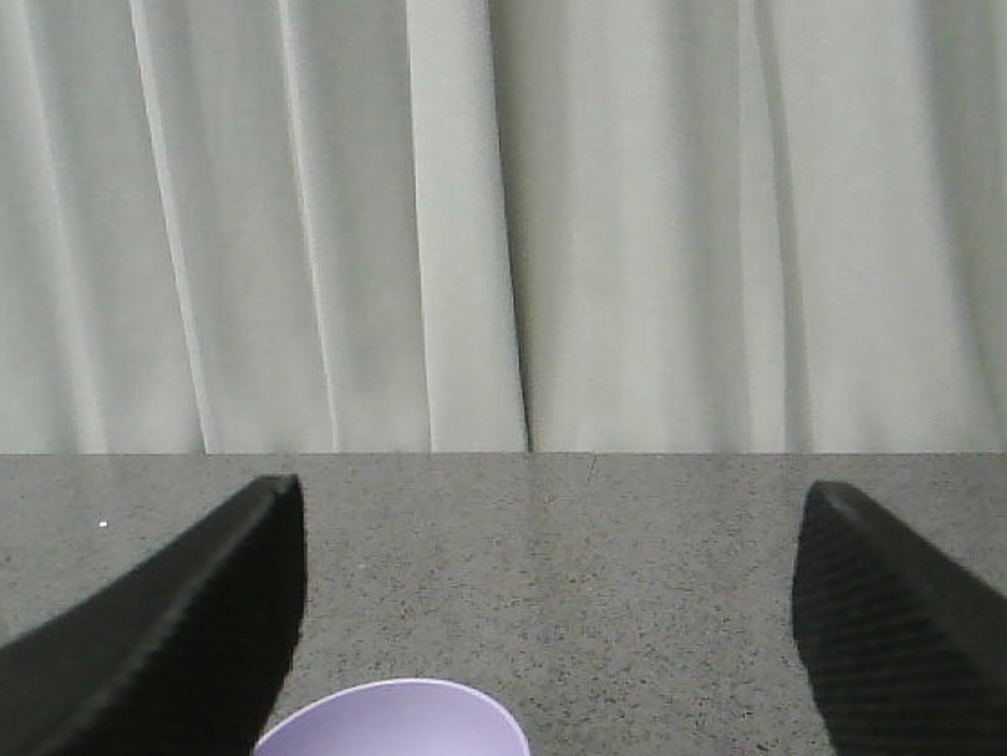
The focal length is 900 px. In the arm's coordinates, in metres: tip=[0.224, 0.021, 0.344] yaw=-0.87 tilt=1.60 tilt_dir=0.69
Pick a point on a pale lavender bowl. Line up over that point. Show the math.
Pale lavender bowl: at (411, 729)
Spot straight below the gripper: below the image
Error right in the image ≈ -0.091 m
Error up in the image ≈ 0.249 m
Image right, in the arm's axes = (cos(yaw), sin(yaw)) = (cos(-0.87), sin(-0.87)) = (0.645, -0.764)
Image up, in the arm's axes = (-sin(yaw), cos(yaw)) = (0.764, 0.645)
Move = error right × image right + error up × image up = -0.091 × (0.645, -0.764) + 0.249 × (0.764, 0.645) = (0.132, 0.230) m
Target = tip + move = (0.224, 0.021) + (0.132, 0.230) = (0.356, 0.251) m
Distance to move = √(0.132² + 0.230²) = 0.265 m
Lined up to begin with (within 0.02 m)? 0.265 ≥ 0.02, so no
